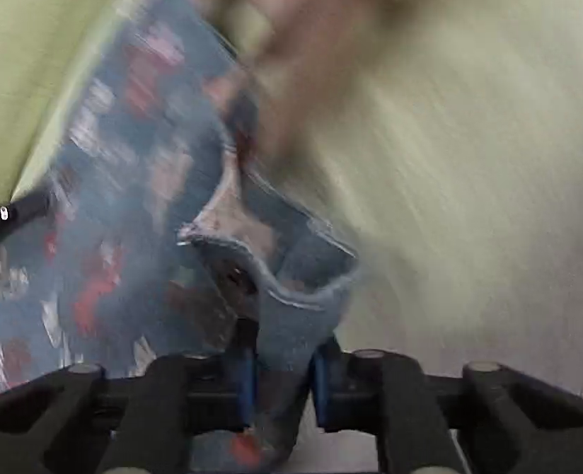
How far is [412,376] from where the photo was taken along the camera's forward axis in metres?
0.09

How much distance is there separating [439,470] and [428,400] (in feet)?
0.07

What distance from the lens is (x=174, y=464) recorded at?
0.06 metres

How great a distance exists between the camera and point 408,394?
84 mm

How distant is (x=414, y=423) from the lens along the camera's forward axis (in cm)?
7.3

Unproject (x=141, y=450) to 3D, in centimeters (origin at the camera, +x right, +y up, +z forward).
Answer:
(-2.0, -2.9, 6.6)

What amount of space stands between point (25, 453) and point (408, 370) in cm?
6.6

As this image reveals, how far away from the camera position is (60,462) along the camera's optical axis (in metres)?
0.06

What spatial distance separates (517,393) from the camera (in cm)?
8.3

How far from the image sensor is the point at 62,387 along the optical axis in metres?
0.08

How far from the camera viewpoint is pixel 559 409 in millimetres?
75

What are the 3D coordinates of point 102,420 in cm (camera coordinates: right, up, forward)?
(-3.1, -3.1, 8.0)
